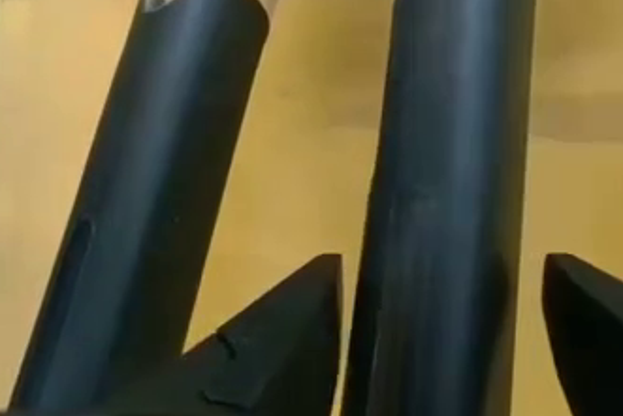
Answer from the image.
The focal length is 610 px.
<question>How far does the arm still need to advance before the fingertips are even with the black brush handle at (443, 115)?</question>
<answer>0.010 meters.</answer>
